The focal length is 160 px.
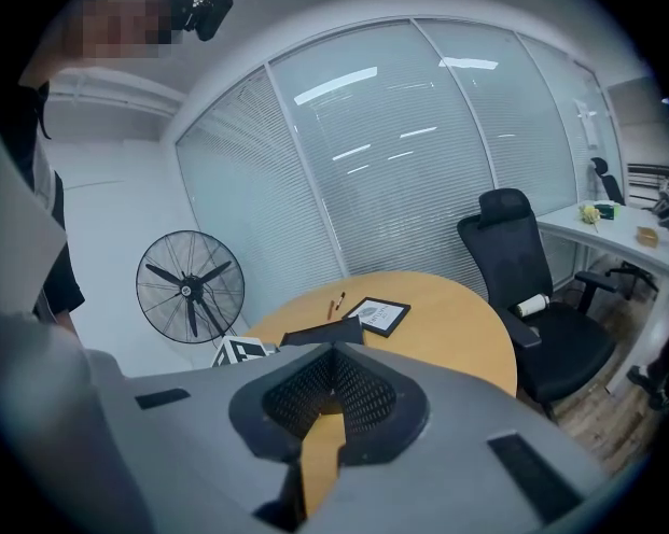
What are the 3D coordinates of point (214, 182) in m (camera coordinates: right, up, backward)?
(-0.909, 0.639, -0.989)

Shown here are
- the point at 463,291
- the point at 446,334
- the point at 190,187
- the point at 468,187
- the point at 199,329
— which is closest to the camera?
the point at 446,334

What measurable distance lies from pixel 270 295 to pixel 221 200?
0.824 m

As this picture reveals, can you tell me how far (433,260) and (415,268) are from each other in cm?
12.8

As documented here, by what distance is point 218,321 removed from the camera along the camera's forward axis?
40.27 inches

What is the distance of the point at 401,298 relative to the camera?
23.24 inches

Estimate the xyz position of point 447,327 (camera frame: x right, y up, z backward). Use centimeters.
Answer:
(31.0, -16.9, -38.3)

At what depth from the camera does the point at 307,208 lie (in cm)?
95.6

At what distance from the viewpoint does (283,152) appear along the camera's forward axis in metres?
0.858

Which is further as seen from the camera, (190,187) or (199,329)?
(190,187)

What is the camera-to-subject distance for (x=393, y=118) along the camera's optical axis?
27.21 inches

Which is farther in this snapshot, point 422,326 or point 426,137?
point 426,137

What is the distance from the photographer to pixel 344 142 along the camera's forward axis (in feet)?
2.590

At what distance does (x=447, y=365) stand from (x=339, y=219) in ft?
2.823

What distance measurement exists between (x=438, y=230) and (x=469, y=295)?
0.544 meters

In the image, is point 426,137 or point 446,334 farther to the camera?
point 426,137

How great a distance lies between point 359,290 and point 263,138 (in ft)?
3.641

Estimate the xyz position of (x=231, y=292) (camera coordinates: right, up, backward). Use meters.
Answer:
(-0.727, -0.181, -1.032)

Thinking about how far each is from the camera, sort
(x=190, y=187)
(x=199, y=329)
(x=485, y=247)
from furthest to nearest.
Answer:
(x=190, y=187) > (x=199, y=329) > (x=485, y=247)

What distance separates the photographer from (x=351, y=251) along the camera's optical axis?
100.3 centimetres

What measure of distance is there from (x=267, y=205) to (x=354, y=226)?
585 mm

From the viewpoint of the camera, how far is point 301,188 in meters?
0.922

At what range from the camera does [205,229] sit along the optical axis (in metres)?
1.140
